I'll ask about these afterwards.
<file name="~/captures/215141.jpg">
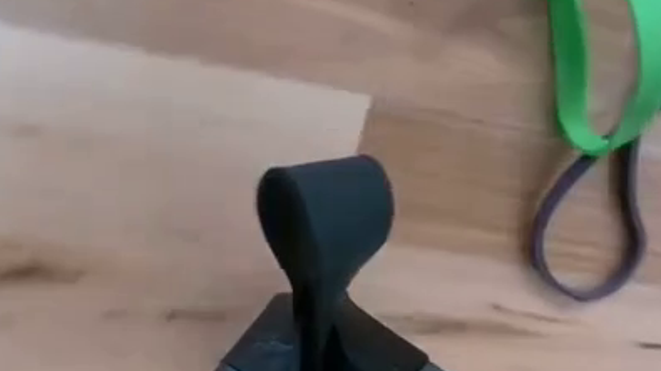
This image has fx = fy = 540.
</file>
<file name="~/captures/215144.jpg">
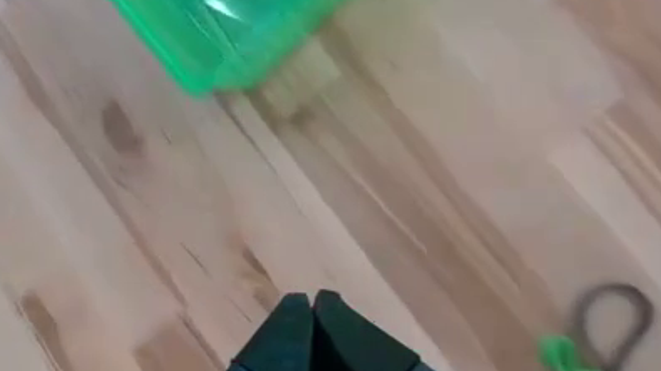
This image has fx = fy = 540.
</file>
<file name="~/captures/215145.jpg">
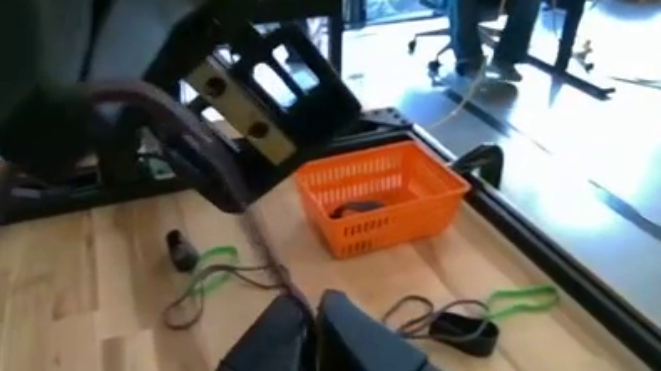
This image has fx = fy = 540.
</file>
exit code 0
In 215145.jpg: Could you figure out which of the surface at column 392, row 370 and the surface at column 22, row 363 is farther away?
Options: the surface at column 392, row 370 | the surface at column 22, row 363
the surface at column 22, row 363
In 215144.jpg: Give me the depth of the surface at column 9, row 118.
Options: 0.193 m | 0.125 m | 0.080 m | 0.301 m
0.301 m
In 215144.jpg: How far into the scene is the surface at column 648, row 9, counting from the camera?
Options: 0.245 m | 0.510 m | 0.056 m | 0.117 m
0.245 m
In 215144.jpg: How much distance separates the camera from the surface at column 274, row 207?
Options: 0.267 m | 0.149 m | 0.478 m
0.267 m
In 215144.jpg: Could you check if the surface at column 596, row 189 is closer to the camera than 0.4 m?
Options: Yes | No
Yes
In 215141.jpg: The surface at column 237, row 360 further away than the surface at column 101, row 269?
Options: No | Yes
No
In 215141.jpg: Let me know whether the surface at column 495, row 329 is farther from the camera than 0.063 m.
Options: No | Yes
Yes
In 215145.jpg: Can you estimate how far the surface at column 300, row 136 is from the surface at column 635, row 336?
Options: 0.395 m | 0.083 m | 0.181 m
0.395 m
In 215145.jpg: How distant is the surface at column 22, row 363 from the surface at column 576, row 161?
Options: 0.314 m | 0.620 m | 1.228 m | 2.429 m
2.429 m
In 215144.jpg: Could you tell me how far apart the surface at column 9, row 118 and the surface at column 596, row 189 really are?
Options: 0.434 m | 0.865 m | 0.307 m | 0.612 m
0.307 m
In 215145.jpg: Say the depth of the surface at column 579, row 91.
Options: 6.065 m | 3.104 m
3.104 m
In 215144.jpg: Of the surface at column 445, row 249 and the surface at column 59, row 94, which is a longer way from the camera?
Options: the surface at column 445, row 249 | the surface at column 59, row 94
the surface at column 59, row 94
